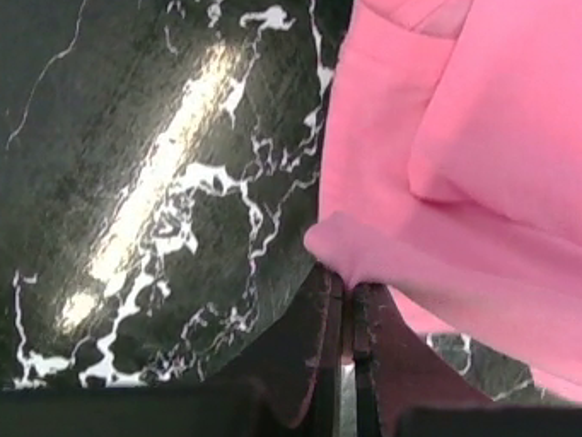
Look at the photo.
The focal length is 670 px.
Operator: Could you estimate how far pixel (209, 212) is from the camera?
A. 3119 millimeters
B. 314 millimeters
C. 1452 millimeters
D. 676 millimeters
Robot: B
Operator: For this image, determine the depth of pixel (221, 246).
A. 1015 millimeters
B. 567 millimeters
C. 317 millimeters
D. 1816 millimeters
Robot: C
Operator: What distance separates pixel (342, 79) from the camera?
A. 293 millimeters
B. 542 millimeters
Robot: A
